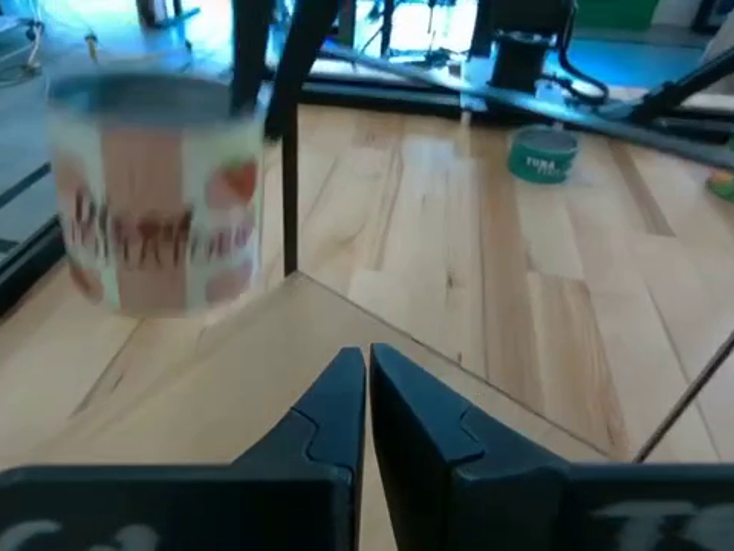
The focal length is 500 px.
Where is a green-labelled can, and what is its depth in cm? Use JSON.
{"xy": [546, 146], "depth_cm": 49.2}
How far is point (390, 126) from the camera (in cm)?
59.8
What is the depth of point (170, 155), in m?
0.13
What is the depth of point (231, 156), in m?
0.14
